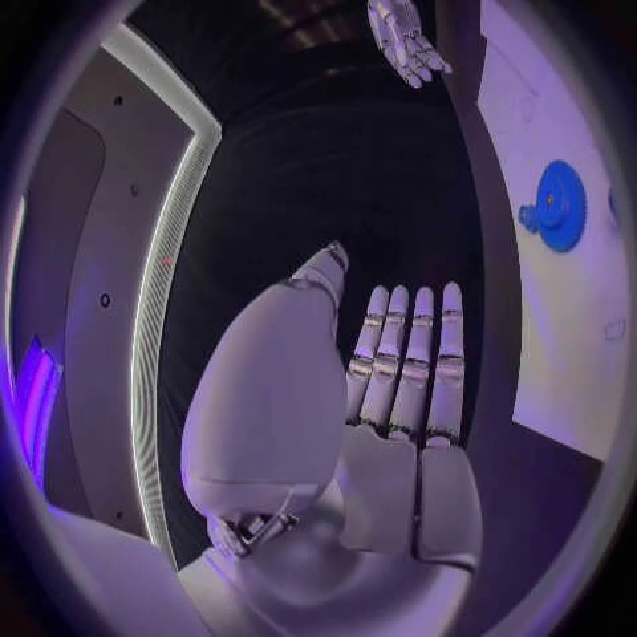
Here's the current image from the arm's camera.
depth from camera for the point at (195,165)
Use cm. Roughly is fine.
~105 centimeters
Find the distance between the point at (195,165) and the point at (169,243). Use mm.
~561 millimeters
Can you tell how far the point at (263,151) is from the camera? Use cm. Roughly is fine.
~84 centimeters
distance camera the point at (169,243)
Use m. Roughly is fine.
~1.04 meters
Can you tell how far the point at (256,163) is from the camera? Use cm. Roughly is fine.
~85 centimeters
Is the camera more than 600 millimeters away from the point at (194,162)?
yes
